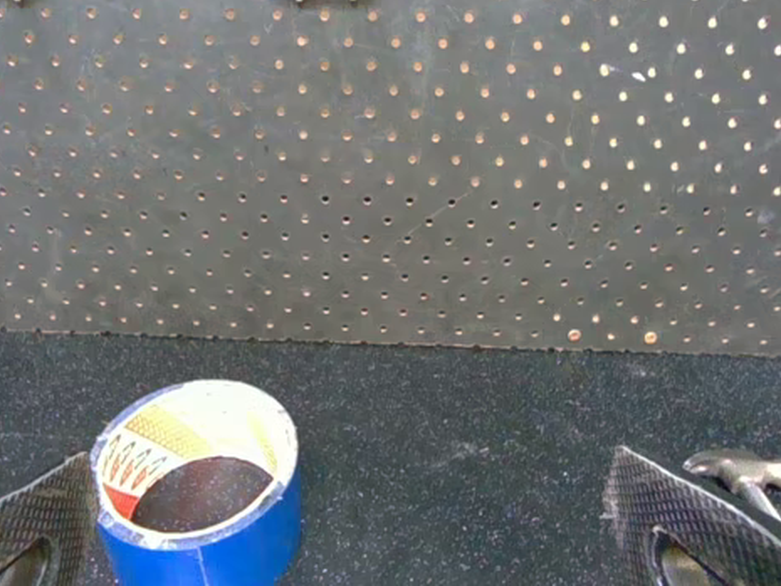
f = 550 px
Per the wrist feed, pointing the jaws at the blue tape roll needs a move down.
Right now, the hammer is 26.7 cm from the gripper tips.
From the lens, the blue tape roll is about 21.1 cm away.
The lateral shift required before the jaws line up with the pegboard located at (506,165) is 8.6 cm to the right.
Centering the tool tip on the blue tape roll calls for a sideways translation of 4.5 cm to the left.
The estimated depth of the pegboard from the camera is 32.1 cm.
